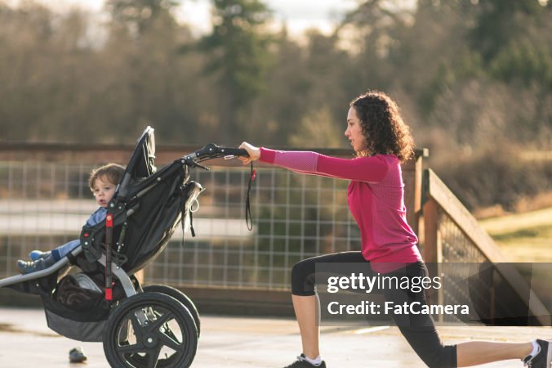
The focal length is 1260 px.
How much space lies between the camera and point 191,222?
760 cm

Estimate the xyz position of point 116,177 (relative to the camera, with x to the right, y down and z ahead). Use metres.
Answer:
(-0.98, -0.04, 7.68)

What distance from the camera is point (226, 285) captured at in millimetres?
11448

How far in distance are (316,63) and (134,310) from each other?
2811 inches

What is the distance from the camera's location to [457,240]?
12.1 metres

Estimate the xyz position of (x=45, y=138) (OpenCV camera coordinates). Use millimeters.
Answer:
(-12091, -2379, 65605)

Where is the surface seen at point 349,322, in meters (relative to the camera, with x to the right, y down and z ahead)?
(0.62, 1.17, 10.60)

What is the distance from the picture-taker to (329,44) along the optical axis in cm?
7916

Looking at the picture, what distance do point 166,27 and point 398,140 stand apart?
240 ft

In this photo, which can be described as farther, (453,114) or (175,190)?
(453,114)

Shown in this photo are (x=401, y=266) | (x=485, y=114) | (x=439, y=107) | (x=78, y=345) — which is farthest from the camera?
(x=439, y=107)

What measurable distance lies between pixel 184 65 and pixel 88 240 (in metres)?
70.6

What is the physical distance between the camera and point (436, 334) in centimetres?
707

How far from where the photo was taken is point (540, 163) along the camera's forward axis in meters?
33.7

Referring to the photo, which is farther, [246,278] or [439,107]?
[439,107]

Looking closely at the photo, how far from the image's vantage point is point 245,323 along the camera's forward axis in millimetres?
10506

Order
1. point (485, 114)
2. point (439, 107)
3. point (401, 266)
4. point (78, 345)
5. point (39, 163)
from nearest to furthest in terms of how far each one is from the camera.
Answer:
point (401, 266), point (78, 345), point (39, 163), point (485, 114), point (439, 107)

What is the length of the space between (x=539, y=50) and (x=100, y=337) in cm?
5041

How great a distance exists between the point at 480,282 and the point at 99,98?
196 ft

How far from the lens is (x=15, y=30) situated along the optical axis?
6806 centimetres

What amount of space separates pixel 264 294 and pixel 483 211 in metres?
18.5

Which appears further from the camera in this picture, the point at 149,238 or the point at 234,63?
the point at 234,63

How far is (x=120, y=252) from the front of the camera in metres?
7.39
